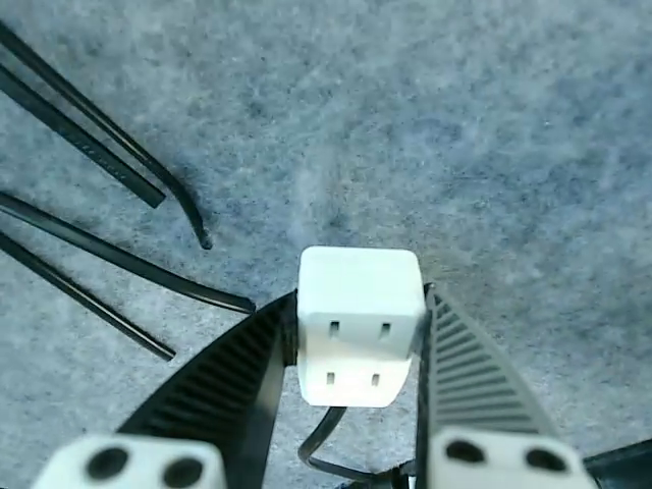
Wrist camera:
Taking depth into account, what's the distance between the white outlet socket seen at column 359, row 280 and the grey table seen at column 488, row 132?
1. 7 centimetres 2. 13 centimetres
1. 7 centimetres
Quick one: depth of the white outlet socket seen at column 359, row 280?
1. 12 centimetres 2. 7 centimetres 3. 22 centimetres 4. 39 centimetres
1. 12 centimetres
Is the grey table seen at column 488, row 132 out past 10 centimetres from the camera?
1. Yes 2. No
1. Yes
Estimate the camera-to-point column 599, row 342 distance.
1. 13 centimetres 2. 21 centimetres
2. 21 centimetres
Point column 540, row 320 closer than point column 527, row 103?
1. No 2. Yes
1. No
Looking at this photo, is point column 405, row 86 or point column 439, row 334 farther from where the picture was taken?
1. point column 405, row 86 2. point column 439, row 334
1. point column 405, row 86
